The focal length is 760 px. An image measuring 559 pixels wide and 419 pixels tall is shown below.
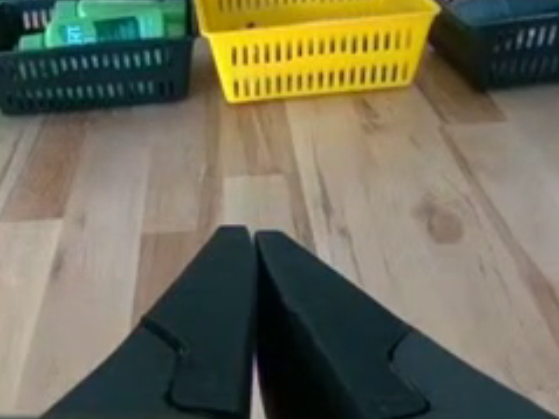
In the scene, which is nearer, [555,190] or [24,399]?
[24,399]

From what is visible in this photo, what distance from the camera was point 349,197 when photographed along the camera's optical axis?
0.419m

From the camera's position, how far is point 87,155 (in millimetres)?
465

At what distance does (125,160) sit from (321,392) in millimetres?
400

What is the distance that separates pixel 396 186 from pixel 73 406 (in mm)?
376

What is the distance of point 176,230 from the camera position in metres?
0.398

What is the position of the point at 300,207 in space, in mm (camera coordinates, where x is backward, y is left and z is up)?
(-414, -10, 2)

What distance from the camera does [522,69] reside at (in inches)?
20.21

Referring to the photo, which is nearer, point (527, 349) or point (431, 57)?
point (527, 349)

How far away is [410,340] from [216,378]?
2.0 cm

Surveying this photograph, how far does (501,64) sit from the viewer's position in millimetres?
508

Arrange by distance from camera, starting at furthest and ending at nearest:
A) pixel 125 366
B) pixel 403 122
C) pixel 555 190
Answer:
1. pixel 403 122
2. pixel 555 190
3. pixel 125 366

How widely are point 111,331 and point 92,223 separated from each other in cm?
8.7

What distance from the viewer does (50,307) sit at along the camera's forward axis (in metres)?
0.350

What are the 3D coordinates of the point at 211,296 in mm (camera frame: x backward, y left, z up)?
(-83, 8, -9)

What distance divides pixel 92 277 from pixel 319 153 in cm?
16.0

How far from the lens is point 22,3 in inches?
21.93

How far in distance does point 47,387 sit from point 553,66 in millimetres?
381

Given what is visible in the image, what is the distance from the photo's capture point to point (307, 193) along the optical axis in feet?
1.393

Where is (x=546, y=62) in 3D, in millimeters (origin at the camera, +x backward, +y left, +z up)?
(-512, -172, 97)

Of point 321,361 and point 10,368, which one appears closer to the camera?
point 321,361

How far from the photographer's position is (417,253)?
0.378 metres

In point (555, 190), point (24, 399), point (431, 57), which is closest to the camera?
point (24, 399)
